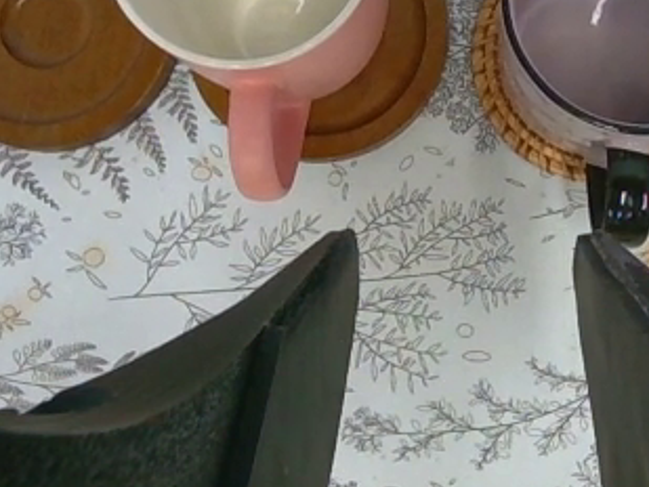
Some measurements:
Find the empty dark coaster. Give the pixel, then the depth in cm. (x=45, y=19), 36.2 centimeters
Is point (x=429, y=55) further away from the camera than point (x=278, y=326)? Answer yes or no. yes
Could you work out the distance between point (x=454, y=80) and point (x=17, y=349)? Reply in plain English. Somewhere around 21.0 centimeters.
